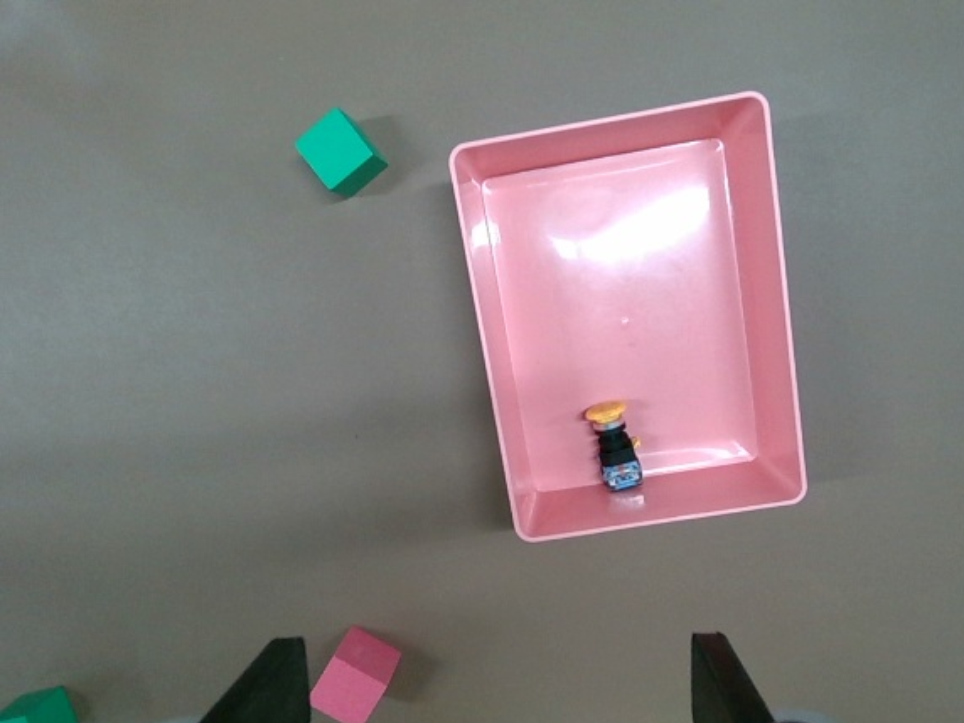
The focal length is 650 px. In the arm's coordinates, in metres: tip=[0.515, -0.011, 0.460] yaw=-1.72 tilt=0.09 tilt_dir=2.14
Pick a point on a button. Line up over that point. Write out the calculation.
Button: at (615, 442)
Going straight down, the gripper lands at: (558, 385)
Gap right in the picture ~ 0.053 m
Gap up in the picture ~ -0.050 m
Picture right, in the arm's axes = (cos(yaw), sin(yaw)) = (cos(-1.72), sin(-1.72)) = (-0.149, -0.989)
Picture up, in the arm's axes = (-sin(yaw), cos(yaw)) = (0.989, -0.149)
Move = gap right * picture right + gap up * picture up = 0.053 * (-0.149, -0.989) + (-0.050) * (0.989, -0.149) = (-0.057, -0.045) m
Target = tip + move = (0.515, -0.011) + (-0.057, -0.045) = (0.458, -0.056) m
Distance to move = sqrt((-0.057)**2 + (-0.045)**2) = 0.073 m
Lined up before the move (within 0.02 m)? 0.073 >= 0.02, so no
